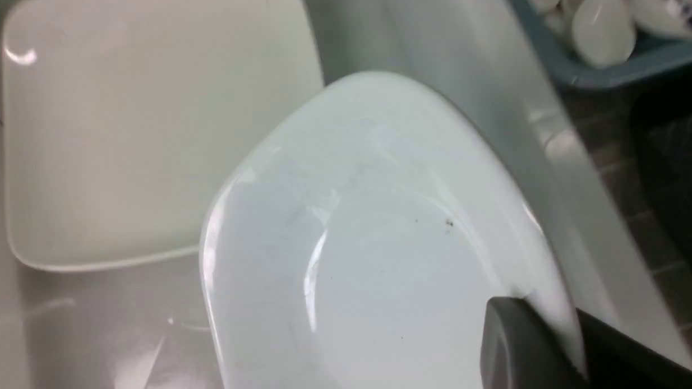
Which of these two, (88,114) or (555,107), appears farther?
(88,114)

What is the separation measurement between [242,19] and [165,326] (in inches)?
9.18

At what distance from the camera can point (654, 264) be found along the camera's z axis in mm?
333

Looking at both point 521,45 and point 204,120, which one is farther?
point 204,120

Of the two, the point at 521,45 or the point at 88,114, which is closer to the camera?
the point at 521,45

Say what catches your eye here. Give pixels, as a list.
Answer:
- small deep white dish [376,247]

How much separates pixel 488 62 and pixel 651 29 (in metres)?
0.181

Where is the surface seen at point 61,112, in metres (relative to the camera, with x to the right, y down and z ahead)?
(-0.212, -0.061, 0.380)

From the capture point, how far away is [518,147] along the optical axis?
0.769ft

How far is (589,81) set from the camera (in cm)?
28.4

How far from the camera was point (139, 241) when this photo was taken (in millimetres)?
350

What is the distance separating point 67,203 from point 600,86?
356 mm

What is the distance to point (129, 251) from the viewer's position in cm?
34.9

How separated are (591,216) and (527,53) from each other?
8.0cm

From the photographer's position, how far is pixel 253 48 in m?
0.381

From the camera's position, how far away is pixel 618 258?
0.673ft

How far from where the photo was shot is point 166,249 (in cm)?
34.5

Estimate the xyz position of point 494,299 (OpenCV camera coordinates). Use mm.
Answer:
(33, 23, 113)
